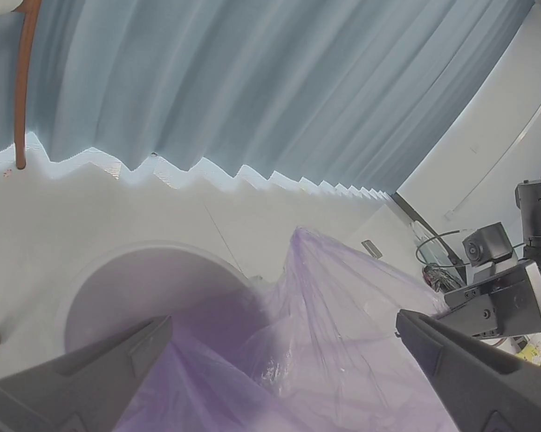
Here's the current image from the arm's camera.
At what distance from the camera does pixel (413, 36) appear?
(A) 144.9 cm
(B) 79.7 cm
(B)
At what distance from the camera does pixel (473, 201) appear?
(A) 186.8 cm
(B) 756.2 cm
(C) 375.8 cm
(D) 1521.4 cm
(A)
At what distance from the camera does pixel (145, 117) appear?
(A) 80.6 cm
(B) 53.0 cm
(B)
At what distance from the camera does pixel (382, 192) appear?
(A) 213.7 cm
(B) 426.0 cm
(A)
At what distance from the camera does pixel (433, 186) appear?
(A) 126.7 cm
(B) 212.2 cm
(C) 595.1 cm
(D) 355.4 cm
(B)
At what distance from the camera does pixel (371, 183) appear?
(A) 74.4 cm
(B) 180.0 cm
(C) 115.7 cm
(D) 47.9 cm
(B)
